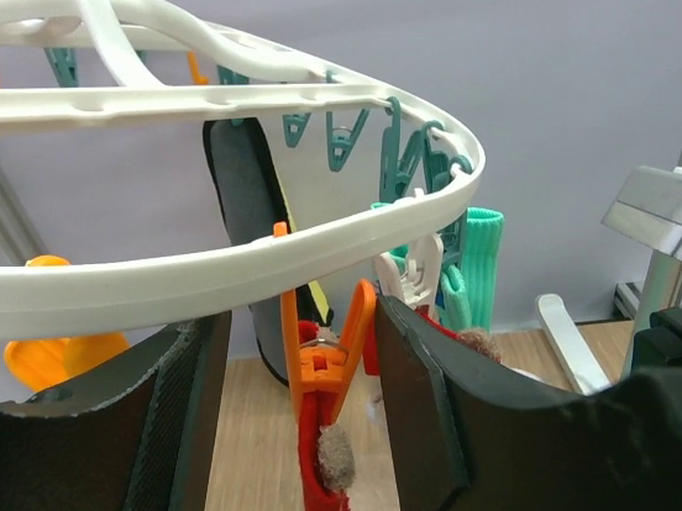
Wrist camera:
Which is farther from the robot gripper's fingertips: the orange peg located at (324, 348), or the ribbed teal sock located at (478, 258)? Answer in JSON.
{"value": "ribbed teal sock"}
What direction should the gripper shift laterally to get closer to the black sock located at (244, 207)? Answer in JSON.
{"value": "left"}
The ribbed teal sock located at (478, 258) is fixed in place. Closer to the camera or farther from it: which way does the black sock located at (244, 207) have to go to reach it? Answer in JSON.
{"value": "closer"}
